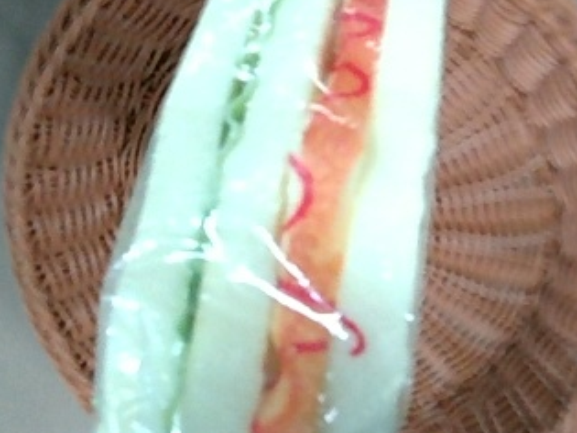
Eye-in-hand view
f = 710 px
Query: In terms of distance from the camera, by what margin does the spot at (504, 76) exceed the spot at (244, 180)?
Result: Approximately 7.3 inches.
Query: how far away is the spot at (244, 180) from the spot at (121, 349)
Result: Approximately 1.3 inches.
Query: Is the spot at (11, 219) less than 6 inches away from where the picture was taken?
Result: No.
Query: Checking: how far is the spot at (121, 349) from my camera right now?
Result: Approximately 4.5 inches.
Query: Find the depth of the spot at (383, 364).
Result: Approximately 4.4 inches.
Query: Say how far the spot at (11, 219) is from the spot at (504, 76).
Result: Approximately 9.4 inches.
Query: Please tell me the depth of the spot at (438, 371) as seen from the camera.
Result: Approximately 13.7 inches.
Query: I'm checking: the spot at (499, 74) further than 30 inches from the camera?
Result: No.
